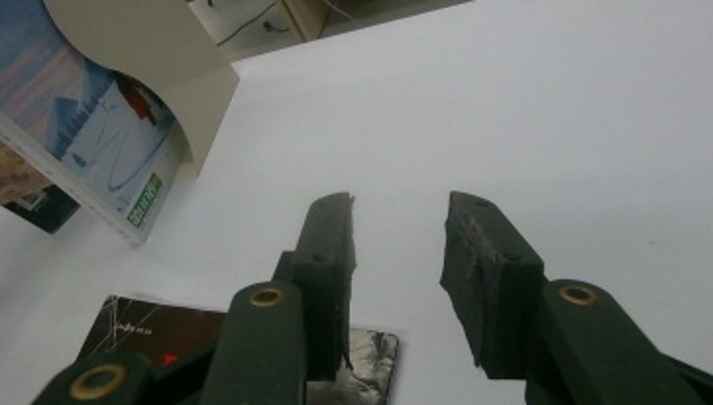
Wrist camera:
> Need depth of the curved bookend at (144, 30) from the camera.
0.327 meters
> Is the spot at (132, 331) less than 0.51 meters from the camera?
Yes
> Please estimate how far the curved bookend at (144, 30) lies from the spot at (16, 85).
0.110 meters
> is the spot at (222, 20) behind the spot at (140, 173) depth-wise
Yes
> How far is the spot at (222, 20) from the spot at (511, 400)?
2.581 meters
